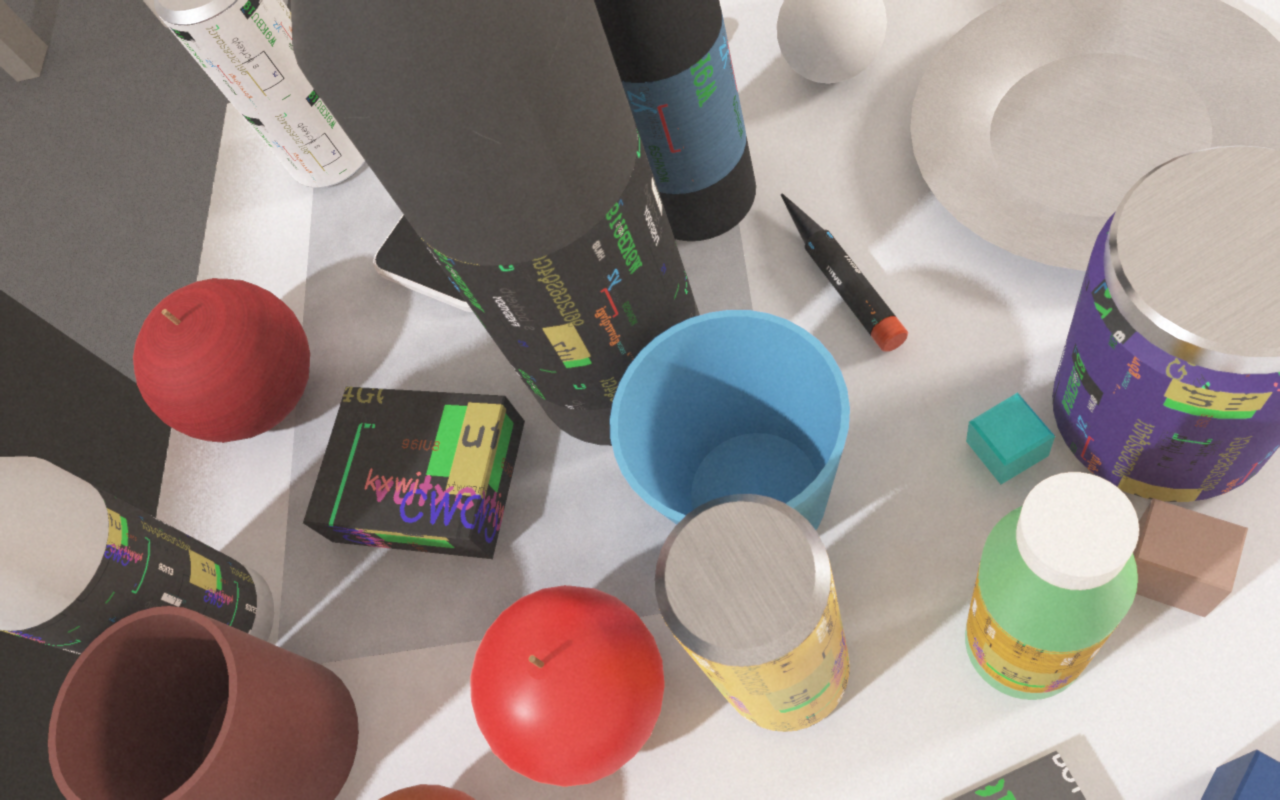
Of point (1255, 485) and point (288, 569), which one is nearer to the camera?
point (1255, 485)

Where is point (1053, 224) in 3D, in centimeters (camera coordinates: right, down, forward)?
(19.0, -8.1, 47.2)

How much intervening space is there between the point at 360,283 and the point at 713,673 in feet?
1.089

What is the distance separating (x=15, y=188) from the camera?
6.859 ft

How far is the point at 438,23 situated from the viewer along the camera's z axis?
0.876 feet

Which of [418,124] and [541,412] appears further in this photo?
[541,412]

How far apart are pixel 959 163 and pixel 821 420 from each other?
0.167 metres

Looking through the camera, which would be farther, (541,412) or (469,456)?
(541,412)

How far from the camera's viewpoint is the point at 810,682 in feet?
1.120

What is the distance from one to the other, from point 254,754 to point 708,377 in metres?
0.226

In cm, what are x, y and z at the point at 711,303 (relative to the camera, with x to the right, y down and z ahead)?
(3.5, -4.7, 50.5)

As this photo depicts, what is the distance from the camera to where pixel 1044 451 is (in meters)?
0.425

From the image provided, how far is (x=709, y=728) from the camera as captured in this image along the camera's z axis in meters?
0.418

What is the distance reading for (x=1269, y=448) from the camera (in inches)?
14.68

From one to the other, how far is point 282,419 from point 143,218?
1.686m

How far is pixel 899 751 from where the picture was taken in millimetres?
398

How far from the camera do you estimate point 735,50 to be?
1.884 feet
